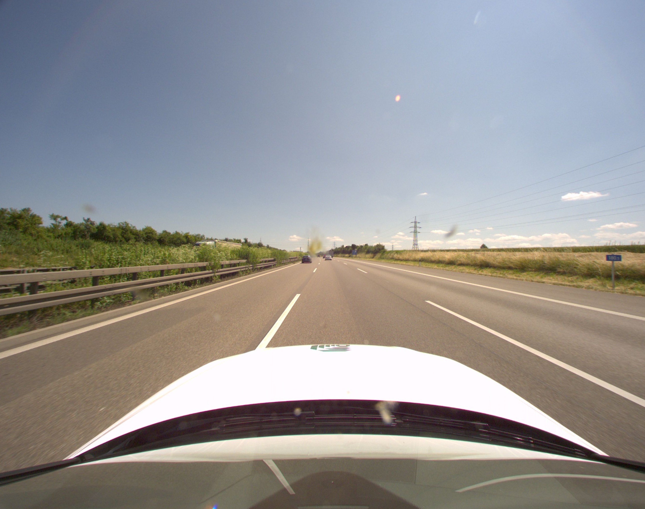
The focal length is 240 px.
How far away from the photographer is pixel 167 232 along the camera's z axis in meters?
49.1

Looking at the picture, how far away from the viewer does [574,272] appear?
45.1 feet

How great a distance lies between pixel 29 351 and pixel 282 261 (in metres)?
26.7

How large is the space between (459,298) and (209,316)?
754cm

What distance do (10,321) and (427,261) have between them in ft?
115

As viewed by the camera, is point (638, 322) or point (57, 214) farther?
point (57, 214)

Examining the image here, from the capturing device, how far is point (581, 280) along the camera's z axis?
41.3 feet

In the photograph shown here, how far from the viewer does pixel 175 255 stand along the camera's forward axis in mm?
10452

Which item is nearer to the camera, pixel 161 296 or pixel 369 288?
pixel 161 296

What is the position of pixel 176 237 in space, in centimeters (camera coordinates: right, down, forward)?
(-3260, -330, 5229)

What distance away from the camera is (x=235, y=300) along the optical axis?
8.18 metres

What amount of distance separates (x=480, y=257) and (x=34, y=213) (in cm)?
4815

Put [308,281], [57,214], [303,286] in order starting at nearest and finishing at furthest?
[303,286] < [308,281] < [57,214]

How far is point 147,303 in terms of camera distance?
7.30 meters

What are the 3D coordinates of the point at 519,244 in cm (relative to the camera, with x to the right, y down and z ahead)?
(2176, -92, 2726)

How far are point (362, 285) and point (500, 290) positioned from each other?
5622 mm

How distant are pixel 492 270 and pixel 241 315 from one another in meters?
20.4

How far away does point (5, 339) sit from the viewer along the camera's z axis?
4118 millimetres

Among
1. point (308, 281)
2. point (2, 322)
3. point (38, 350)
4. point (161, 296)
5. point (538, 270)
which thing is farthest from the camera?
point (538, 270)

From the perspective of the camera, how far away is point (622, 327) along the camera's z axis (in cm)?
478

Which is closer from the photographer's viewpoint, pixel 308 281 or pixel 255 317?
pixel 255 317

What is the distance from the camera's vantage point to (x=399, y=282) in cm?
1280

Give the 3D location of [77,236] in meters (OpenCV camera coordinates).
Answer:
(-32.70, -2.15, 31.68)
